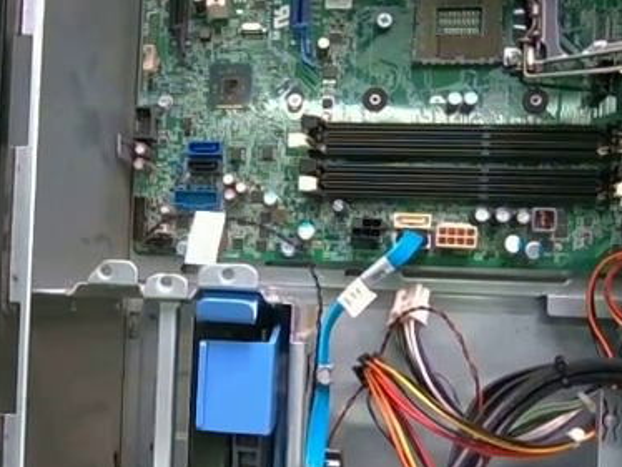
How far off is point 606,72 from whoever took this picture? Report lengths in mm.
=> 319 millimetres.
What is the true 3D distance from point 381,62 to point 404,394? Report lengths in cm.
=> 16.5 centimetres.
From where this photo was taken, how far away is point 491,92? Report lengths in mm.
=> 333 millimetres.
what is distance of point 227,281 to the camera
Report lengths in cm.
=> 18.6 centimetres.
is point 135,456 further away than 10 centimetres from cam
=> Yes.
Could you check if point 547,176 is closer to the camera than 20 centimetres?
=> No.
